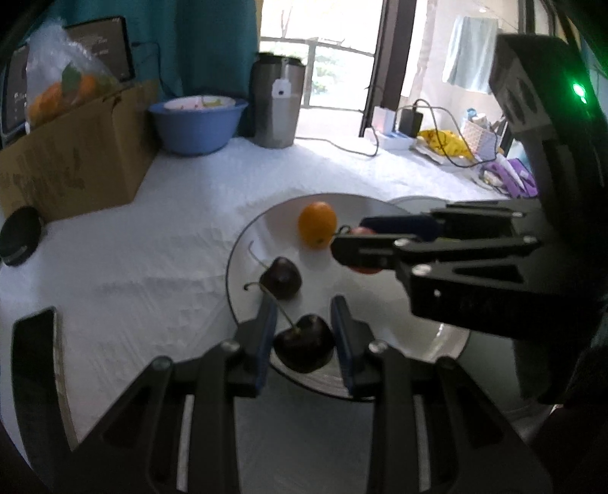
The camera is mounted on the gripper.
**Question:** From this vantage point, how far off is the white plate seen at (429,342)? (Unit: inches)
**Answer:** 5.0 in

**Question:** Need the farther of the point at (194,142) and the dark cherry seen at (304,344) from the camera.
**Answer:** The point at (194,142)

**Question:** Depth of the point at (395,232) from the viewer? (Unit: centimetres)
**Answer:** 14.0 cm

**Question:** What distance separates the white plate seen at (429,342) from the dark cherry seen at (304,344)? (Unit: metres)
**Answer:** 0.093 m

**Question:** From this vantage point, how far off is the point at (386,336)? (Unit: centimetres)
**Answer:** 13.7 cm

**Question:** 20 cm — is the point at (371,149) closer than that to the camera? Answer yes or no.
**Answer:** No

